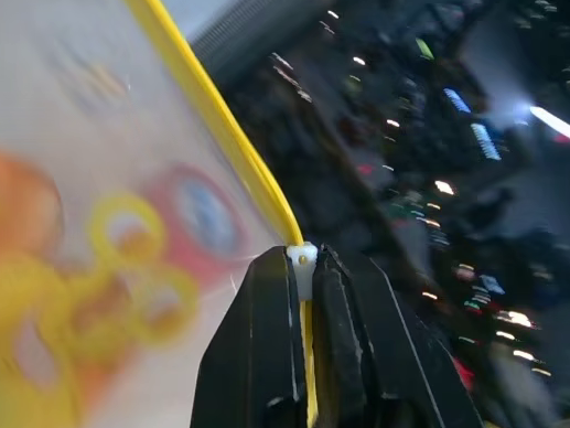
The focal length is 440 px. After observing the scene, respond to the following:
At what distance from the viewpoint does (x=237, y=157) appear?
0.106m

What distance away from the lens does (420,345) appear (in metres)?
0.065

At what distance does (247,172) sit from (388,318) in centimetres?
5.2

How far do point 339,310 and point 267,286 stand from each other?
14 mm

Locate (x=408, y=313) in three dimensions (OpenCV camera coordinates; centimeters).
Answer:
(2.0, 1.6, 7.0)

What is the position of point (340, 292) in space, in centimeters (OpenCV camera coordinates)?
(0.9, 1.4, 7.5)

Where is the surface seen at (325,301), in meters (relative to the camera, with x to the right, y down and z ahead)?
(0.007, 0.015, 0.074)

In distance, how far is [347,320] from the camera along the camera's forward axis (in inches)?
2.74

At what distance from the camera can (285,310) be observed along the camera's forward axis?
2.83 inches

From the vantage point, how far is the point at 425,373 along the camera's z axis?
6.1 centimetres

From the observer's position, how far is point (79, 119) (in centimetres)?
36.3

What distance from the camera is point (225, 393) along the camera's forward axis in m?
0.060

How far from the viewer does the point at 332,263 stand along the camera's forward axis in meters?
0.085

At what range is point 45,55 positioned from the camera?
0.367 metres
